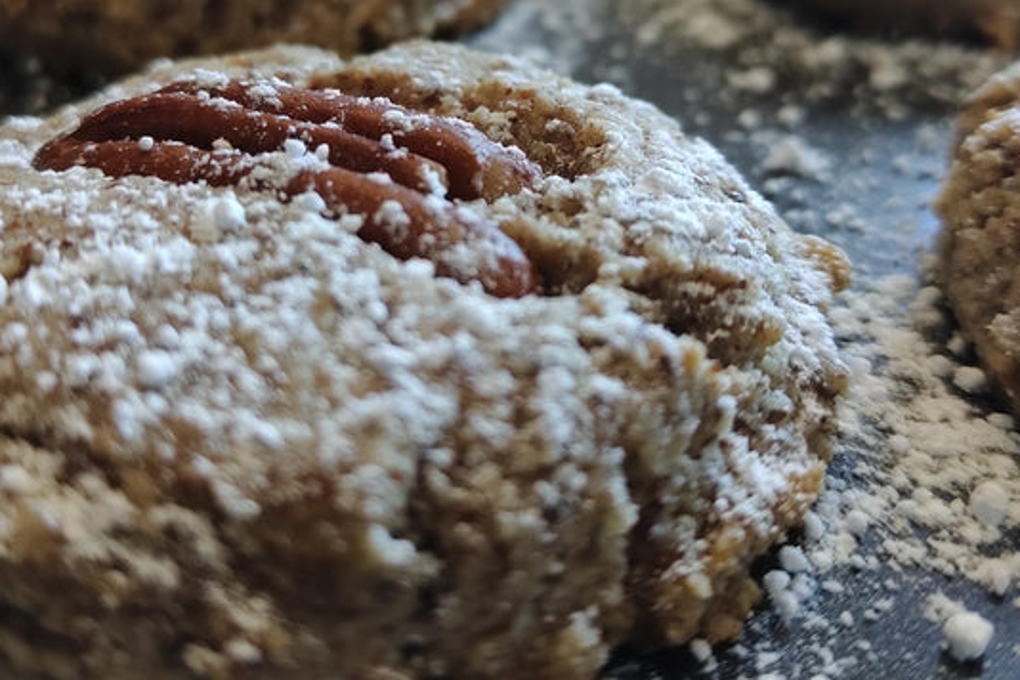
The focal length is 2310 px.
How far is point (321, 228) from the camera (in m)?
0.136
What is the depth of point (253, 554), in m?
0.123
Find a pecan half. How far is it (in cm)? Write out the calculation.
Location: (342, 165)
Edge pixels: (94, 111), (526, 188)
Apparent size = √((526 - 94)² + (188 - 111)²) = 439 px
True size ≈ 2.7 cm
Depth = focal length × true size / apparent size = 2310 × 2.7 / 439 = 14.2 cm
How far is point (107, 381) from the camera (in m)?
0.129
